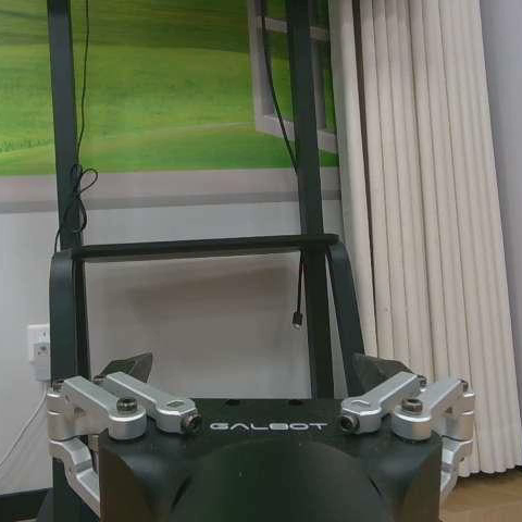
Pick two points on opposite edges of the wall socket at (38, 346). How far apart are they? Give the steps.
Actual size ≈ 12.4 cm
Edges: (38, 324), (39, 381)
Size in the image = √((39 - 38)² + (381 - 324)²) = 57 px
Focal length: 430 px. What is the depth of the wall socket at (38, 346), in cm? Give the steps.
Depth = focal length · actual size / size in the image = 430 · 12.4 / 57 = 93.5 cm
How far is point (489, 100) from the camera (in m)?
1.038
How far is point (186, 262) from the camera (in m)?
1.007
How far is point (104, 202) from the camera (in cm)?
98.4
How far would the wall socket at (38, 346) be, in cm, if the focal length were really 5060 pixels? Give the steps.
Depth = focal length · actual size / size in the image = 5060 · 12.4 / 57 = 1100.8 cm
